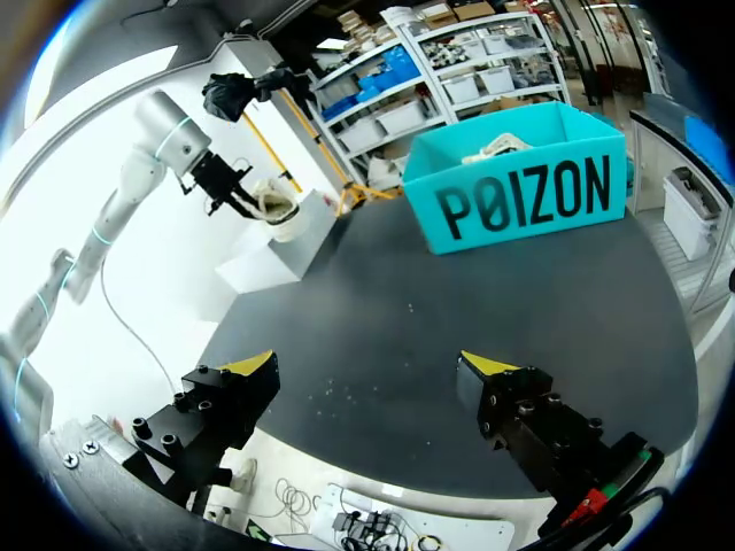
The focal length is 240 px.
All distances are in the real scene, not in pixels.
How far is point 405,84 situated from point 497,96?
0.792 meters

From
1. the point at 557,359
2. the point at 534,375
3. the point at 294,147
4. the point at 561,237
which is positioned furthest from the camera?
the point at 294,147

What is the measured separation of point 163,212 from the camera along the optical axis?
1.154m

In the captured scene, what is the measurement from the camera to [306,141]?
7.065 feet

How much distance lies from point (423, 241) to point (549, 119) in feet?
1.495

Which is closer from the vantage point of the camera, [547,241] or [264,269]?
[547,241]

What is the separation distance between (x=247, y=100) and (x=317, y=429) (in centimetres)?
177.7

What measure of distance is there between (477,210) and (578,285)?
0.646 feet

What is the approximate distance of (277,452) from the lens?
1040mm

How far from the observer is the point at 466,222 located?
0.371 m

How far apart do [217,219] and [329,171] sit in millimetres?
1302

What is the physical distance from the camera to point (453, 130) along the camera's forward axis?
493 mm

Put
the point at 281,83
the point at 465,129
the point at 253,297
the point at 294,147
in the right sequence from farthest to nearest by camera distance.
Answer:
the point at 294,147 → the point at 281,83 → the point at 253,297 → the point at 465,129

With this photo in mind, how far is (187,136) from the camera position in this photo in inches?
11.30

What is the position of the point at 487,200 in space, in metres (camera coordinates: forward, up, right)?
(0.330, 0.110, 0.181)

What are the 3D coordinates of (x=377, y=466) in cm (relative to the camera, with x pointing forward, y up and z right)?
(22.9, -24.0, 1.0)

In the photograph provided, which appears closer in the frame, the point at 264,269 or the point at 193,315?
the point at 264,269

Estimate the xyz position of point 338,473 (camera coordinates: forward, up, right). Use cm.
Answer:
(83.1, -93.1, -14.3)

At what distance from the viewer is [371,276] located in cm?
50.5

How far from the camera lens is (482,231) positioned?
0.373m

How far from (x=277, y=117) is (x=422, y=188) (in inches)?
90.12

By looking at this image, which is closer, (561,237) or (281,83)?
(561,237)

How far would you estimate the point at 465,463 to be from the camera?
0.614 feet
